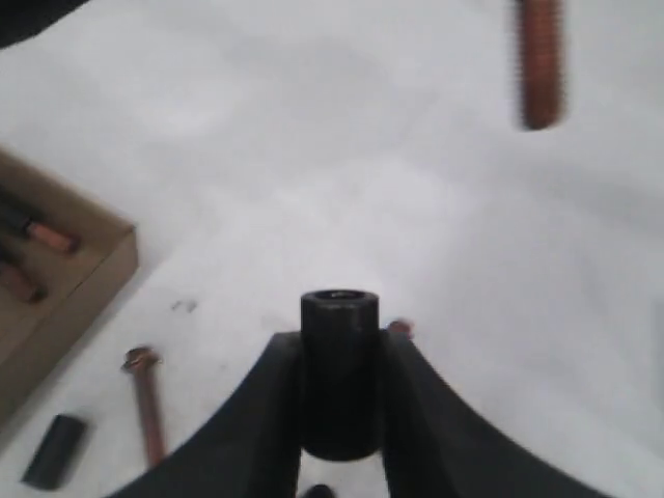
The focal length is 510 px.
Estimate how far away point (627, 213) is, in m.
0.58
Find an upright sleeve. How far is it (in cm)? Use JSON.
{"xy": [339, 398], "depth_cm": 10.4}
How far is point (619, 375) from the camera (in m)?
0.45
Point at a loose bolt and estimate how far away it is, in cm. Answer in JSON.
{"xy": [145, 405], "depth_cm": 32.8}
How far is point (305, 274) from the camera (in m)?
0.43
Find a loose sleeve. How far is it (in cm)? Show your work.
Position in the image: (54, 450)
Edges: (40, 444), (73, 462)
Size in the image = √((73 - 40)² + (462 - 444)²) = 38 px
Physical size ≈ 2.1 cm
Distance from the camera = focal length × physical size / size in the image = 510 × 2.1 / 38 = 28.2 cm
